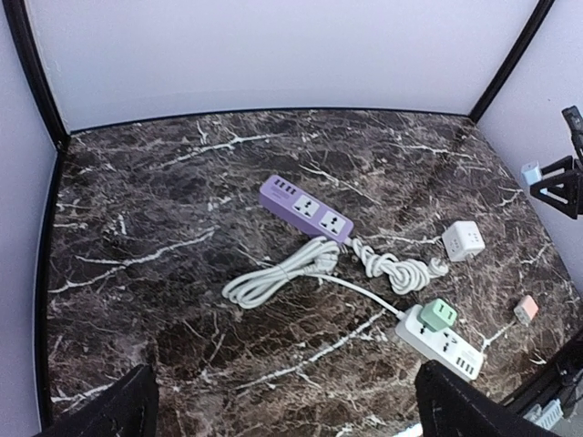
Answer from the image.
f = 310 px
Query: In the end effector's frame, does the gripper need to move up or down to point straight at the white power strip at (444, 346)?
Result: down
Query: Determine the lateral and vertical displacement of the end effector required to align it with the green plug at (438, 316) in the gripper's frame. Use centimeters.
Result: right: 20.9, down: 18.9
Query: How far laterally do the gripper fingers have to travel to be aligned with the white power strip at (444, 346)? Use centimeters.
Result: right: 23.6
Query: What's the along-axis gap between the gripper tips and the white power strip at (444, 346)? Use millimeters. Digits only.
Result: 228
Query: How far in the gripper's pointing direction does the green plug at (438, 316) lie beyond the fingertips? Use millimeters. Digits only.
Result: 233
